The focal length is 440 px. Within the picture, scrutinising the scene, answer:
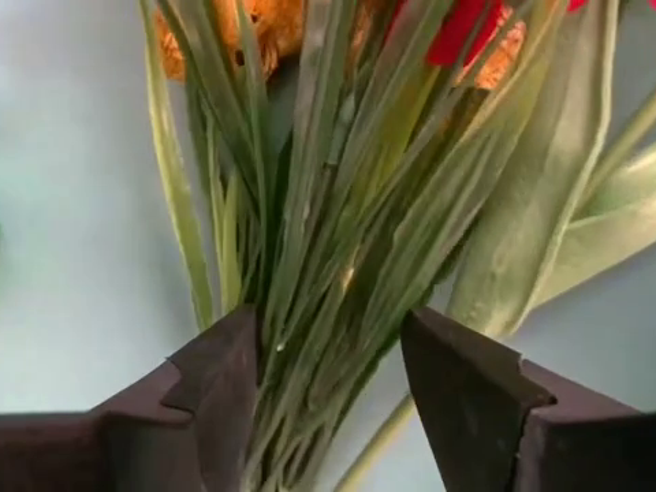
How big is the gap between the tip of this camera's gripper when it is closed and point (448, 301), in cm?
2.8

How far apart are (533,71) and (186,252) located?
0.09 metres

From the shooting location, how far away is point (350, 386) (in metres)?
0.11

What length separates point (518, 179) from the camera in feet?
0.34

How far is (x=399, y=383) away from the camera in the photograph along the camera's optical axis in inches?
4.81

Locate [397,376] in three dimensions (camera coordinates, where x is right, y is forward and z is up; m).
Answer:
(0.018, 0.121, -0.035)

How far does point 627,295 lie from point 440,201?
0.06m

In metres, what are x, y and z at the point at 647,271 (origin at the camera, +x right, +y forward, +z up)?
(0.081, 0.118, -0.006)

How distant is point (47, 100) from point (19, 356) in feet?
0.24

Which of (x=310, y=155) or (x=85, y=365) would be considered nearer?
(x=310, y=155)

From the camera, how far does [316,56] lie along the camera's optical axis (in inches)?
3.61

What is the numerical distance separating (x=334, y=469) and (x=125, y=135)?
11.1cm

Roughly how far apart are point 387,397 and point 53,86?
117 mm

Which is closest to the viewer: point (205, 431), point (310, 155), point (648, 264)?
point (205, 431)

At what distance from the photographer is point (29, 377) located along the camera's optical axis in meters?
0.12

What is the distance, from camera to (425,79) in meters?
0.09

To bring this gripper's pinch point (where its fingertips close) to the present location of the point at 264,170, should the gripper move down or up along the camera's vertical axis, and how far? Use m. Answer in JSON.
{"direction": "up", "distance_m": 0.035}

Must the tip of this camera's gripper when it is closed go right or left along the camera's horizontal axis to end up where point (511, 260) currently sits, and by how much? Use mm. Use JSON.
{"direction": "right", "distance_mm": 40}

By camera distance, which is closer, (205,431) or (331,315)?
(205,431)

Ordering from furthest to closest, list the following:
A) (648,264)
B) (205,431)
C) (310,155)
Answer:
(648,264) > (310,155) > (205,431)

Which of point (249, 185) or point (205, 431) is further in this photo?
point (249, 185)

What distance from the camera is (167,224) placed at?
115 mm

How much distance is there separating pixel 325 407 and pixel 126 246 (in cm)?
6.7

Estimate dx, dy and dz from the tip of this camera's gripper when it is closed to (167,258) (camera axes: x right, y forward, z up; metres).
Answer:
(-0.046, 0.008, 0.015)

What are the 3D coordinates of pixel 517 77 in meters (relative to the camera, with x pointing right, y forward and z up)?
(0.040, 0.096, 0.036)

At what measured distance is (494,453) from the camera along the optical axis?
69mm

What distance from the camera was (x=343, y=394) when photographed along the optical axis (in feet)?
0.37
